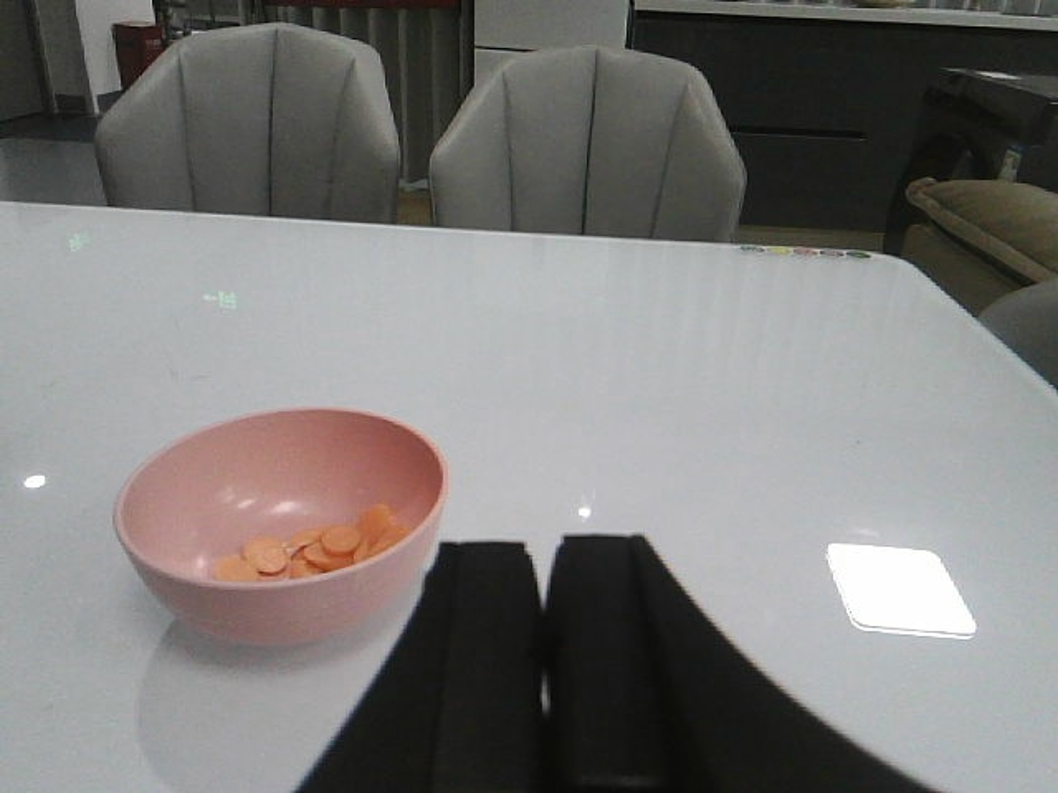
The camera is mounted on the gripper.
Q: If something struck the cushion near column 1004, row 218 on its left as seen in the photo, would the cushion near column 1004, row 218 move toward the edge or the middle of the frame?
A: the edge
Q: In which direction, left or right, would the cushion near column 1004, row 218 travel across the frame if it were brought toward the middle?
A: left
